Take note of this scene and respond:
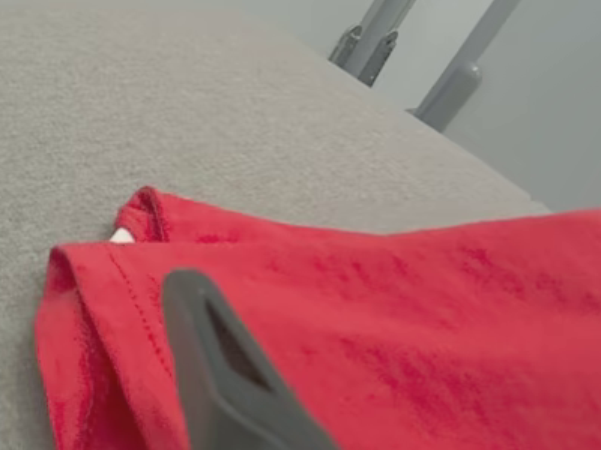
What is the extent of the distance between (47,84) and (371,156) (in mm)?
165

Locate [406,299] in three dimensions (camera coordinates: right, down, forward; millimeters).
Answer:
(26, 19, 206)

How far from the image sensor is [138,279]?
0.183m

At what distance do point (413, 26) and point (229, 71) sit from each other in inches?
33.90

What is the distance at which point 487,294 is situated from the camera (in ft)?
0.698

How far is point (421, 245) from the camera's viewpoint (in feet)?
0.715

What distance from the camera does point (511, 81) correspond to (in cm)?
114.5

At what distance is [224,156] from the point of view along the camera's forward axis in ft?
1.009

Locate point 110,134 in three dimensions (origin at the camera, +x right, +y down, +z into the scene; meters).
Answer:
(-0.070, -0.036, 0.277)

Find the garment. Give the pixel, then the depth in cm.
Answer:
(514, 441), 18.7 cm

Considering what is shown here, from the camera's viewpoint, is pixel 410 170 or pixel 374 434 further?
pixel 410 170

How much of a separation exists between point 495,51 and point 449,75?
6.5 cm

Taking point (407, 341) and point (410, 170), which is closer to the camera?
point (407, 341)

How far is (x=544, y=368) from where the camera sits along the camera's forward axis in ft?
0.644

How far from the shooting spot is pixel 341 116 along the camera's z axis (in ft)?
1.359

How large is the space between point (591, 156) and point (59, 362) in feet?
3.327

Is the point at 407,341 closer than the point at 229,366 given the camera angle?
No

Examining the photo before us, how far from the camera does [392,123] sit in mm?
438
